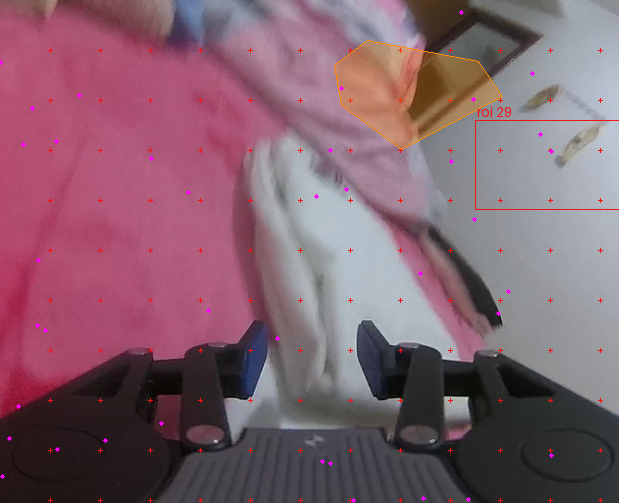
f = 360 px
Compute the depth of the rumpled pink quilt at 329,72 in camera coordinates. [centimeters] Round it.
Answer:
69 centimetres
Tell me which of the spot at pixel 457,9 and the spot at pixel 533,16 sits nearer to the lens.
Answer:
The spot at pixel 533,16
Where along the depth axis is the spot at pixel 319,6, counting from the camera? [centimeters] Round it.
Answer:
70 centimetres
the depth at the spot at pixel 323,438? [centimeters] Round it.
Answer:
6 centimetres
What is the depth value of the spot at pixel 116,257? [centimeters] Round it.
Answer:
15 centimetres
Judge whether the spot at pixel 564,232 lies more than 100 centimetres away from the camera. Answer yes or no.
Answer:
Yes
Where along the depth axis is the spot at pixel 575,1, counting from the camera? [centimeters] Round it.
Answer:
164 centimetres
